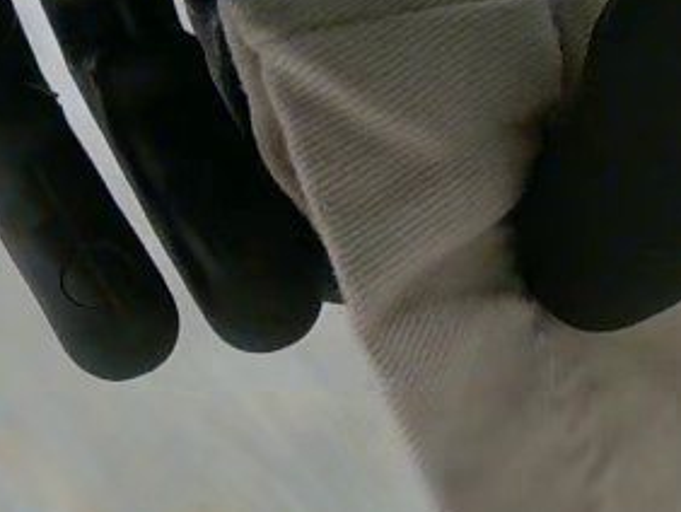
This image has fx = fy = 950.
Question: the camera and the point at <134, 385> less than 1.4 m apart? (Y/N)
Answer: Y

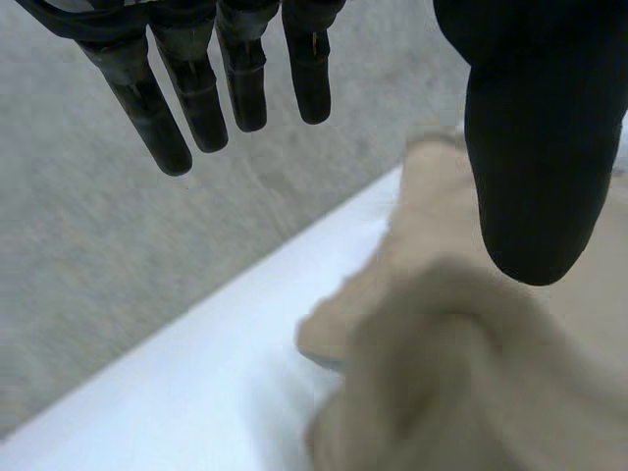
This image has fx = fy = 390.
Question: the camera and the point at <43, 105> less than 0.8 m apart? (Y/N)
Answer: Y

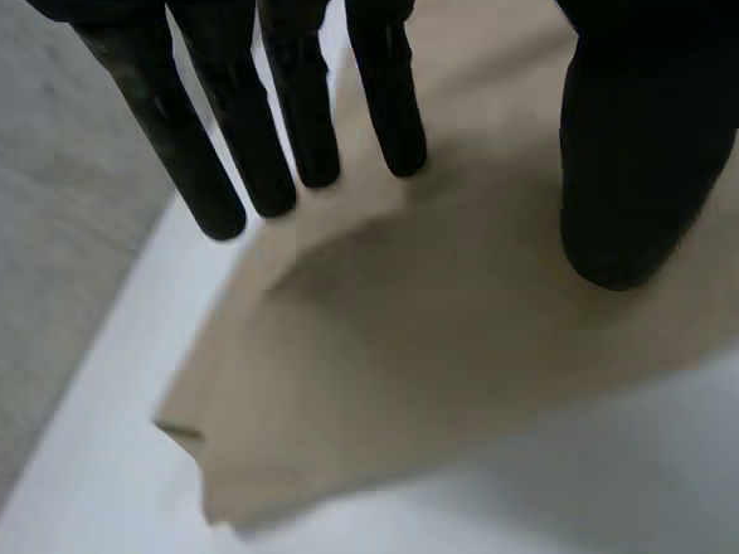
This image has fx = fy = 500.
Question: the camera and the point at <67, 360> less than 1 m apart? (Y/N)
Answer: Y

